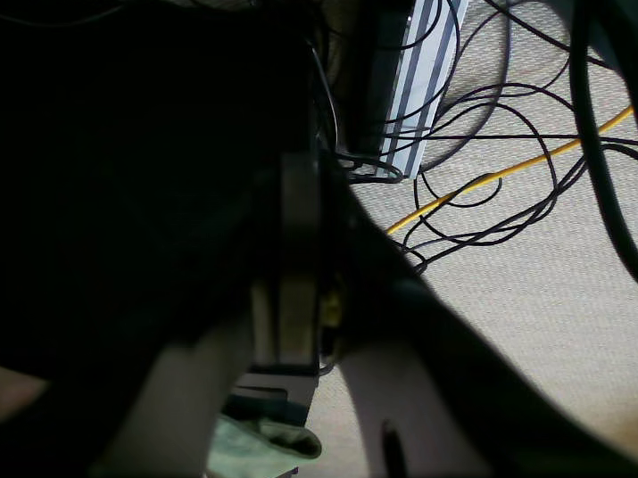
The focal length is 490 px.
depth reading for pixel (407,172) (centimeters) ... 66
depth reading for pixel (582,201) (centimeters) ... 81
depth reading for pixel (588,317) (centimeters) ... 99
depth reading for pixel (398,12) (centimeters) ... 52
depth reading for pixel (634,9) (centimeters) ... 20
depth reading for pixel (361,156) (centimeters) ... 64
pixel (303,336) depth (from camera) (centimeters) ... 10
